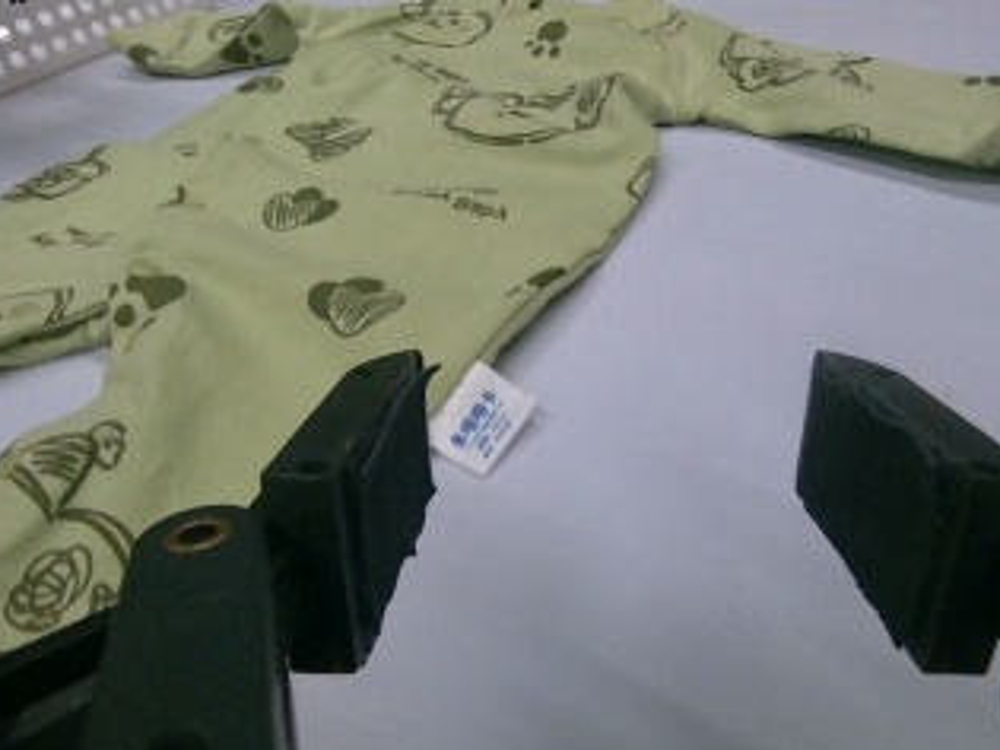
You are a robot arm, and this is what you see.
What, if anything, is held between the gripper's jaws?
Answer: The gripper isn't holding anything between its jaws.
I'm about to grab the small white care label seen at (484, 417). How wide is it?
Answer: 0.021 m.
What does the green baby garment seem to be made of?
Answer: It seems to be made of soft printed fabric, such as cotton.
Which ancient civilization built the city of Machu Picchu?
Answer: The Inca
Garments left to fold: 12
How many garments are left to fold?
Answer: 12 garments
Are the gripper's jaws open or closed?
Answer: They are open.
